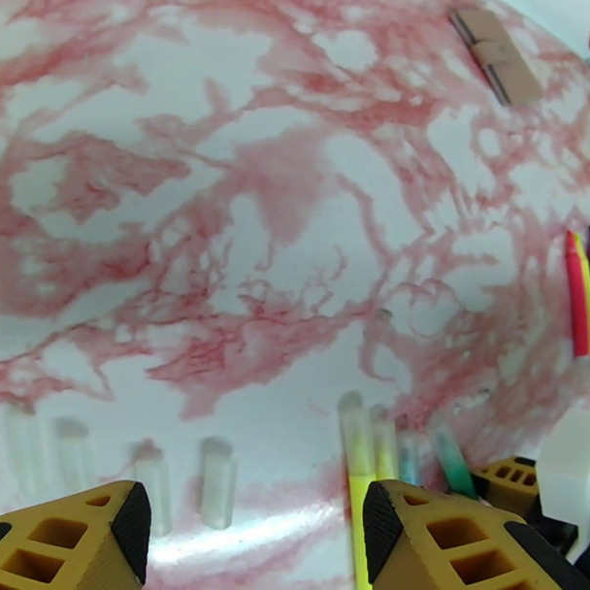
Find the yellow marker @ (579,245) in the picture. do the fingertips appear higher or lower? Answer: lower
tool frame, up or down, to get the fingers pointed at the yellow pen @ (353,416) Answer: down
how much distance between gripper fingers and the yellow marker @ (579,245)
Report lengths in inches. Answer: 15.1 inches
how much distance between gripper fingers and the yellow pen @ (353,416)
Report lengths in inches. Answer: 5.2 inches
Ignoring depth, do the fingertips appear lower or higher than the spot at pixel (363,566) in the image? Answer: higher
